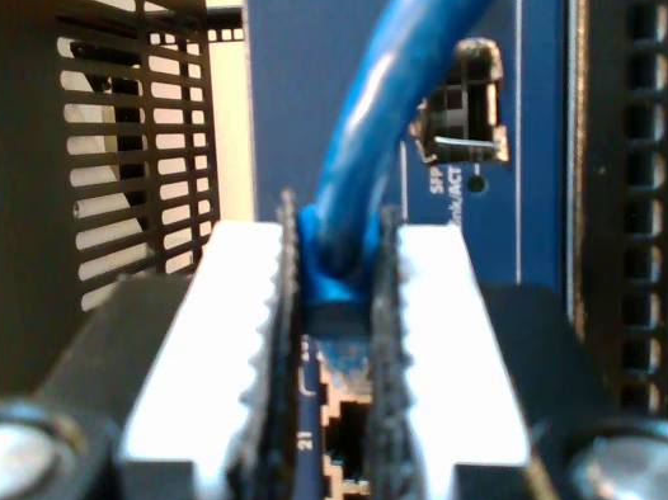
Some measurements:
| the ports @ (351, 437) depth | 119 mm |
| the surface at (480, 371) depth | 76 mm |
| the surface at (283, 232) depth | 103 mm |
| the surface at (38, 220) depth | 332 mm |
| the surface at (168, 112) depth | 481 mm |
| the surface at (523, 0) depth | 103 mm |
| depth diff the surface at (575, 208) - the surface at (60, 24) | -251 mm |
